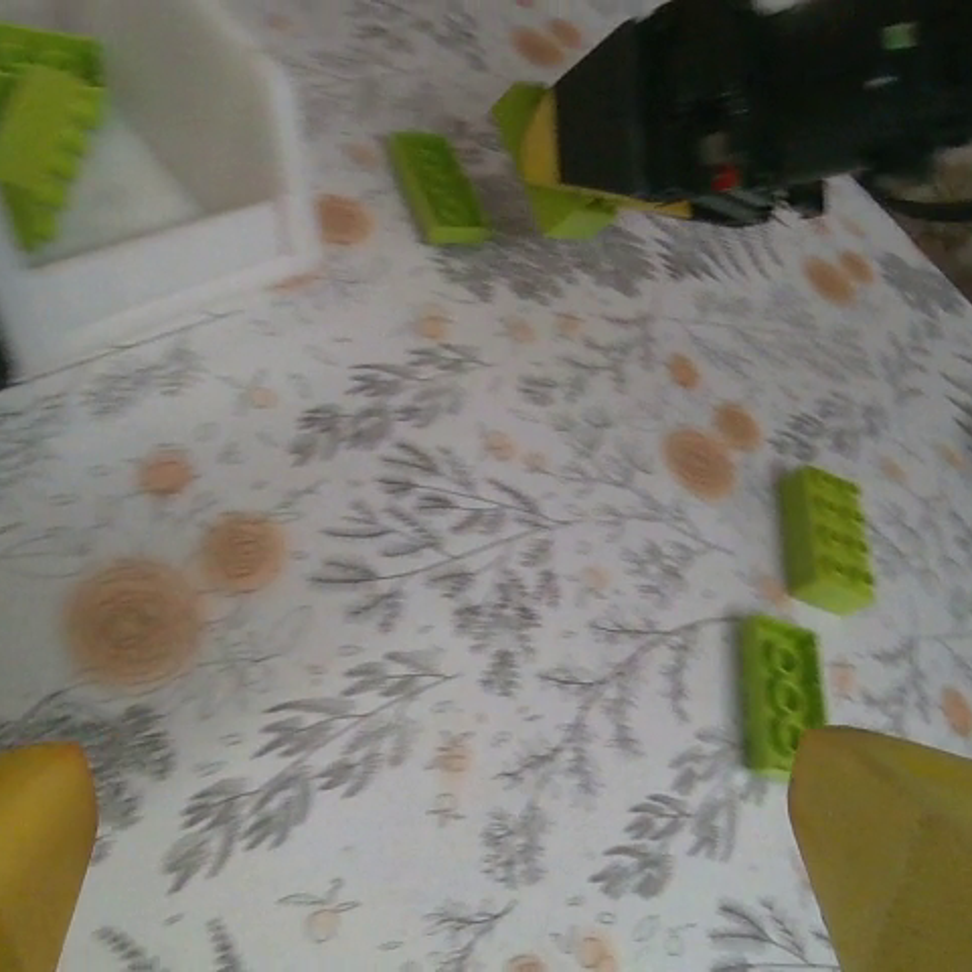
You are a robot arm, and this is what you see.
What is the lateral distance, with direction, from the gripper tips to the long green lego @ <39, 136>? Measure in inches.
Maybe 5.5 inches left.
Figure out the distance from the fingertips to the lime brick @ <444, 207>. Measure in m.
The lime brick @ <444, 207> is 0.325 metres away.
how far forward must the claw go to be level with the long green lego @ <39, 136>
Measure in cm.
23.2 centimetres.
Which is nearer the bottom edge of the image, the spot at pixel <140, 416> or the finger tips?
The finger tips are nearer the bottom of the image than the spot at pixel <140, 416>.
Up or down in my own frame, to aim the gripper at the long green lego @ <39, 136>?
Move up.
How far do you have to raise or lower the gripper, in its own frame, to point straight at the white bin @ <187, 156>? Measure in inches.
The gripper's vertical error to the white bin @ <187, 156>, expressed in its own frame, is 2.1 inches up.
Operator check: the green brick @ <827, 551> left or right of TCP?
I'd say right.
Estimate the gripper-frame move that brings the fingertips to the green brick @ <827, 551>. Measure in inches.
You'd move 6.9 inches right, 4.2 inches down and 9.1 inches forward.
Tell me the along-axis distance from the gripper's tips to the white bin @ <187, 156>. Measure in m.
Around 0.272 metres to go.
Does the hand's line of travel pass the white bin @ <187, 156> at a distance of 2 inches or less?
No.
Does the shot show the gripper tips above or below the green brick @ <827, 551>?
In the shot, the gripper tips are below the green brick @ <827, 551>.
